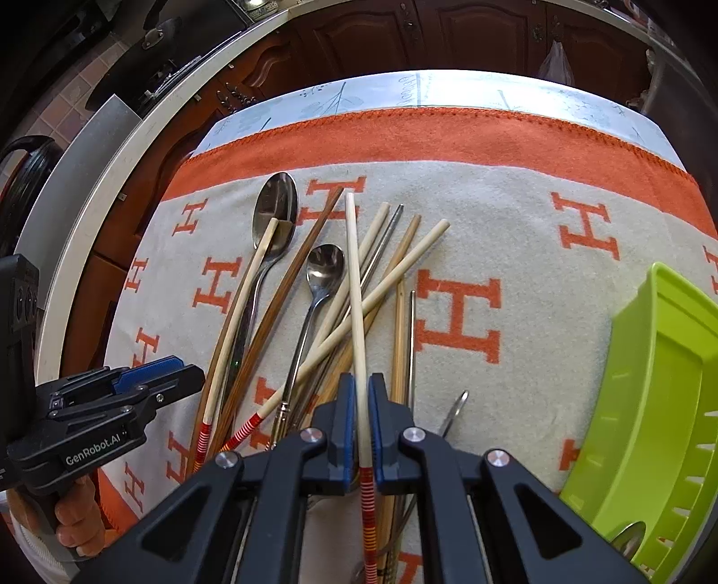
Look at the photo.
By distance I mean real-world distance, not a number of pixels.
Input: Can you measure point <452, 228> to point <195, 124>? Tell me briefly.
Output: The 3D distance between point <452, 228> and point <195, 124> comes to 50.3 cm.
Input: If you measured from the camera, how much farther would point <168, 112> be than point <452, 228>? Answer in a sentence.
Output: The additional distance from the camera to point <168, 112>, beyond point <452, 228>, is 12.7 cm.
Input: Please determine how far apart point <152, 446> and point <468, 307> are. Answer in a sentence.
Output: The actual distance between point <152, 446> and point <468, 307> is close to 27.1 cm.
Input: Tell me the distance from the viewpoint to point <152, 446>. Answer in a sentence.
Output: The distance between the camera and point <152, 446> comes out to 16.9 cm.
Input: point <329, 294> further from lens than point <468, 307>
Answer yes or no.
Output: Yes
Input: Between point <195, 124> and point <549, 226>, which is nearer the lens? Tell me briefly.
Output: Depth-wise, of point <549, 226> and point <195, 124>, the nearer is point <549, 226>.
